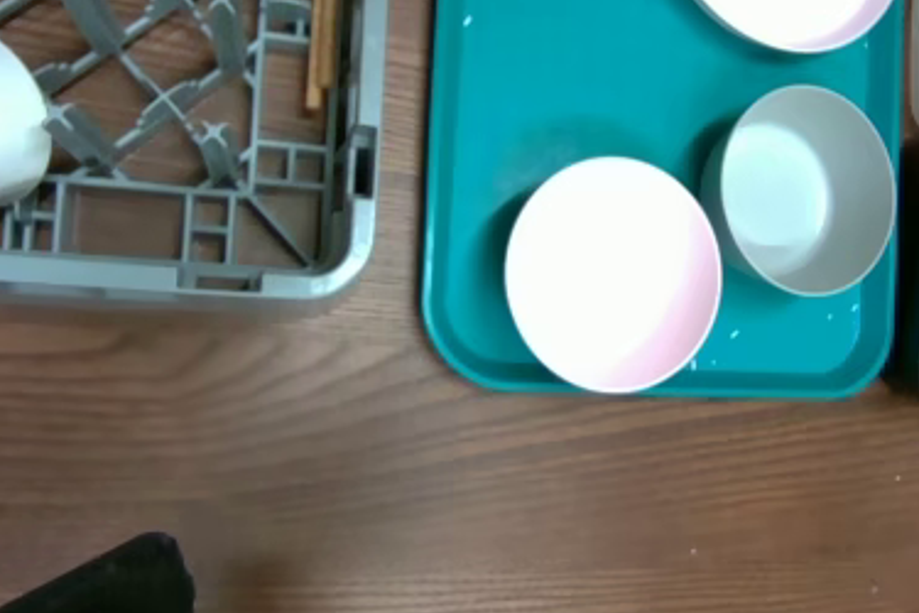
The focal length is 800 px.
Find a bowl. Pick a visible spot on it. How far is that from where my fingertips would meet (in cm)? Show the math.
Where the fingertips would meet: at (565, 578), depth ~ 9.5 cm
Bowl: at (611, 248), depth ~ 43.4 cm
Ahead = object depth - fingertip depth = 43.4 - 9.5 = 33.9 cm
Right of the fingertips ~ 2.1 cm
Down from the fingertips ~ -5.9 cm
Total distance = sqrt(ahead**2 + right**2 + down**2) = sqrt(33.9**2 + 2.1**2 + (-5.9)**2) = 34.5 cm
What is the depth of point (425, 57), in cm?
42.7
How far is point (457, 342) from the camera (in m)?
0.425
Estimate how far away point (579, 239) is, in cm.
43.2
